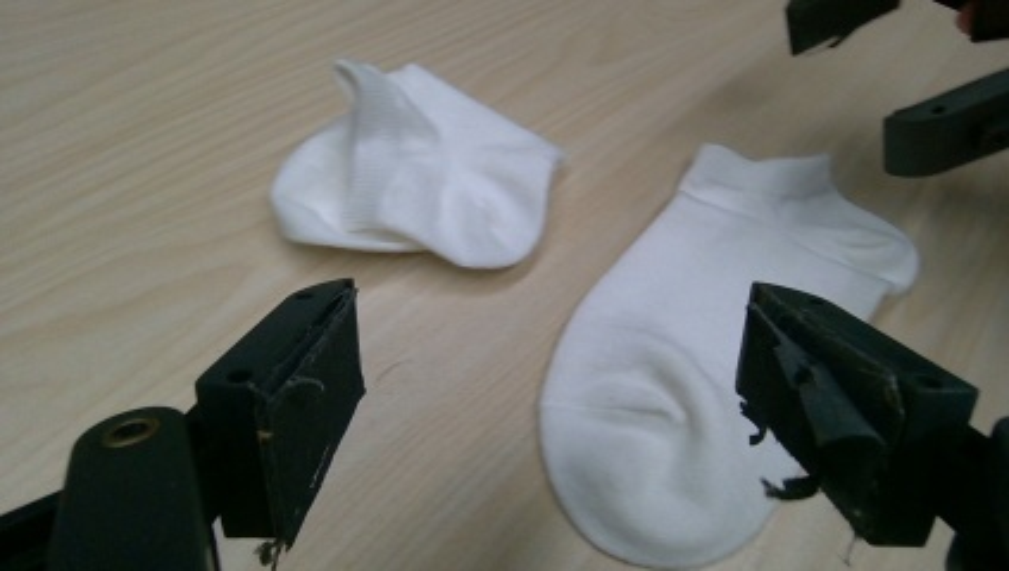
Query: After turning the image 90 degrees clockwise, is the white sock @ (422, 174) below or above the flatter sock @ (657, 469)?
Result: Above
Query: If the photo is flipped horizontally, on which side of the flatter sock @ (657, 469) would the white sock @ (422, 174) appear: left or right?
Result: Right
